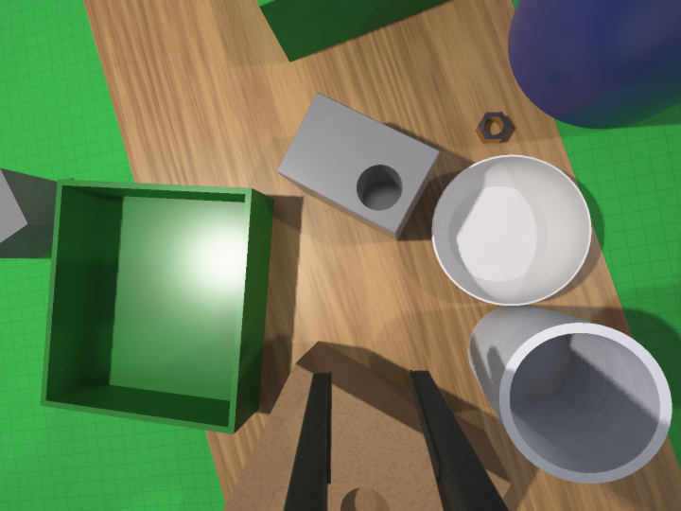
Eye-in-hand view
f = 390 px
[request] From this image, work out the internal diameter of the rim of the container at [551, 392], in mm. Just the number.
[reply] 54
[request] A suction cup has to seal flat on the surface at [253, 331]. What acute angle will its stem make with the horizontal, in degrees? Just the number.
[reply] 0
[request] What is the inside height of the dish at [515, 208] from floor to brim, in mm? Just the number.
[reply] 26
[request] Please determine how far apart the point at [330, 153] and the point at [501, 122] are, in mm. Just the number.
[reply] 112
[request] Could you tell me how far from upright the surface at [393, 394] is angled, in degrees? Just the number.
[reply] 0
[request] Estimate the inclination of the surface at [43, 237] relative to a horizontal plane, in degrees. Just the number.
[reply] 90
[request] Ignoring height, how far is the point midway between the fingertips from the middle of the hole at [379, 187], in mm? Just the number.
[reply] 75
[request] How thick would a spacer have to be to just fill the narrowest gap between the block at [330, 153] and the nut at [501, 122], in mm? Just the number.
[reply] 37
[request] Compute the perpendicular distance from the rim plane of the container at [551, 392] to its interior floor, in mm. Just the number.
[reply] 74
